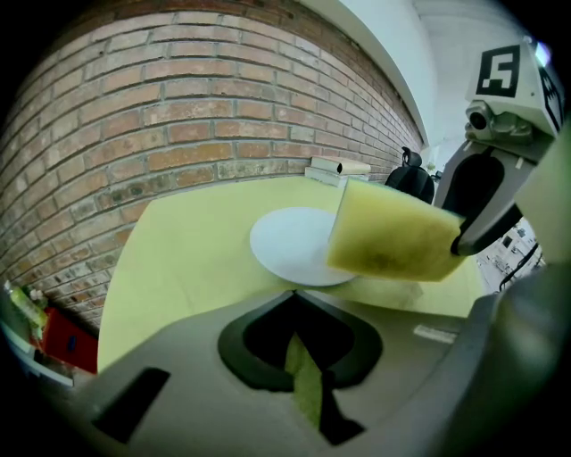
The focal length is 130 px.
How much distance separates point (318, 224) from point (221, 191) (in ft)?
0.869

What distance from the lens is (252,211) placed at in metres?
0.240

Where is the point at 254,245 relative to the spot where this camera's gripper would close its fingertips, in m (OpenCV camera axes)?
(-0.047, -0.031, 0.040)

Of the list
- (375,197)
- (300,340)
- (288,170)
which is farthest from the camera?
(288,170)

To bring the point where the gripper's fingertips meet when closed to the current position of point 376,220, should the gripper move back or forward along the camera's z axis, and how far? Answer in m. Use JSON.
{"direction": "back", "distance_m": 0.028}

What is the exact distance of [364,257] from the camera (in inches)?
3.91

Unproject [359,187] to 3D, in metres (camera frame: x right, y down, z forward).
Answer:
(0.044, -0.024, 0.078)

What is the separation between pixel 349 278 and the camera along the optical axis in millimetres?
117

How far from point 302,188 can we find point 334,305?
0.338 metres

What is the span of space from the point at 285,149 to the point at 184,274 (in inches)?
17.99

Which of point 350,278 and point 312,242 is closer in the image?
point 350,278

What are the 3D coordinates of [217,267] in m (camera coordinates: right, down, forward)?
(-0.077, 0.044, 0.131)

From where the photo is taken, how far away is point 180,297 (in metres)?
0.095

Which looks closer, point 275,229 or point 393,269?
point 393,269

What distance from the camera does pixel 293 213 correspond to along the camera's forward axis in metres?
0.220

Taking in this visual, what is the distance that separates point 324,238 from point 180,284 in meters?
0.177

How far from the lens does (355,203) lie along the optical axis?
3.22 inches

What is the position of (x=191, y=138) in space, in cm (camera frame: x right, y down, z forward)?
(-25.0, -22.5, 26.3)

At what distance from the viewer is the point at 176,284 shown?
4.13 inches

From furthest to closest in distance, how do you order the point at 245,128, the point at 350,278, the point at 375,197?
1. the point at 245,128
2. the point at 350,278
3. the point at 375,197

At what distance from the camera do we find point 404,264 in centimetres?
9.3

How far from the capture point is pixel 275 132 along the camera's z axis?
1.252ft

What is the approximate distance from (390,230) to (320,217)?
0.142 meters

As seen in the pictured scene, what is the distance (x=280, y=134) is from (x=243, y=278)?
447mm

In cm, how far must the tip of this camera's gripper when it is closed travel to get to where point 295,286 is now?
1.1

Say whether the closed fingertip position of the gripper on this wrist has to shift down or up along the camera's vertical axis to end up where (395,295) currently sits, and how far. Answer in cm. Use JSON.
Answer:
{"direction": "down", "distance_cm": 1.9}

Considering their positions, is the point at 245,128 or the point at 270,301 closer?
the point at 270,301
